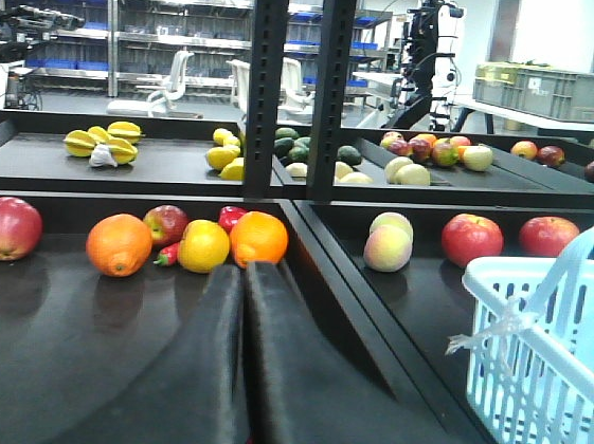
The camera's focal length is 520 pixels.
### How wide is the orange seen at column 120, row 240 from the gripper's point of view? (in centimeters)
9

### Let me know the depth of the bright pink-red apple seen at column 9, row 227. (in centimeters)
77

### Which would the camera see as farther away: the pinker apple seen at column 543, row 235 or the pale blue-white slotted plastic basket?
pinker apple

